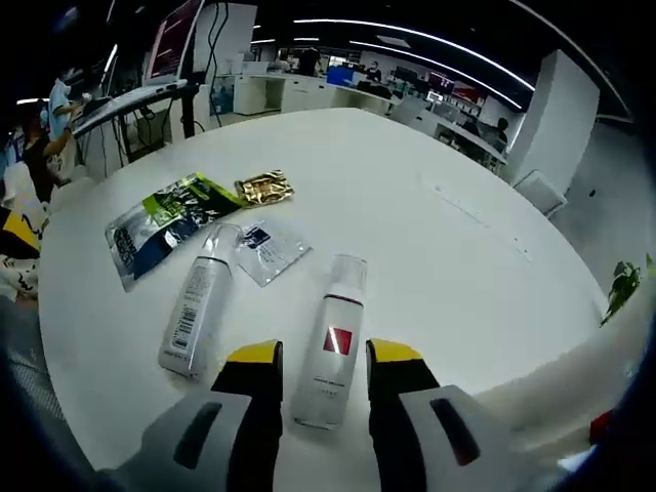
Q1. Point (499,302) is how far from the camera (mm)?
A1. 196 mm.

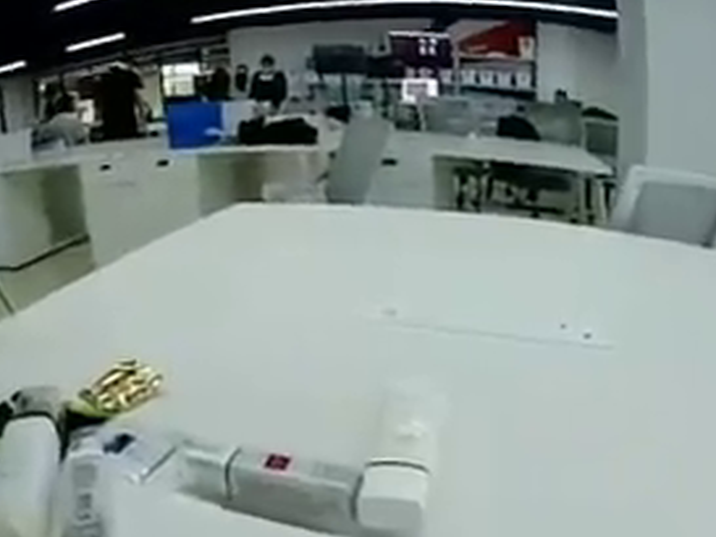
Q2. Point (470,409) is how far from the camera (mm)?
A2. 446 mm.

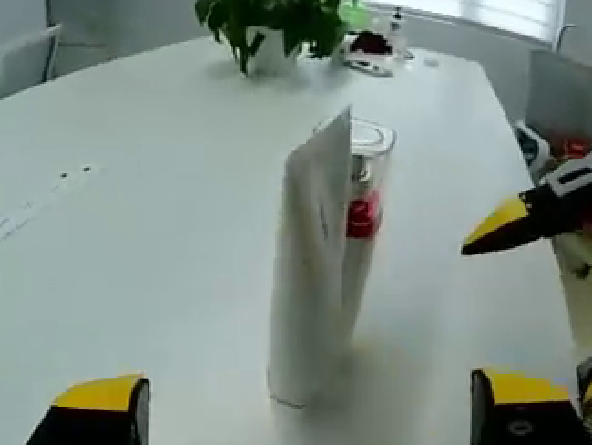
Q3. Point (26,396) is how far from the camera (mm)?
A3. 206 mm.

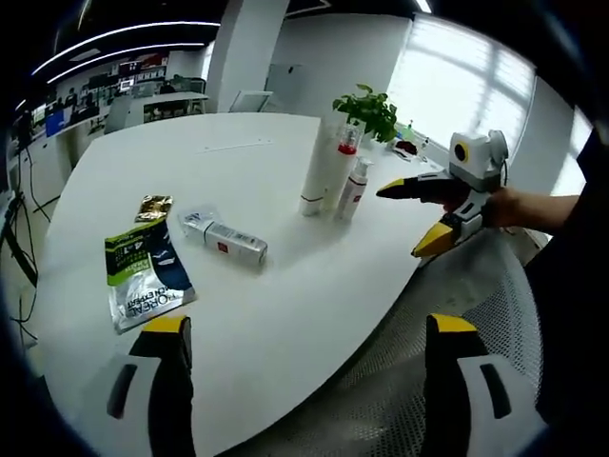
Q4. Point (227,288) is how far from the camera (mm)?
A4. 219 mm.

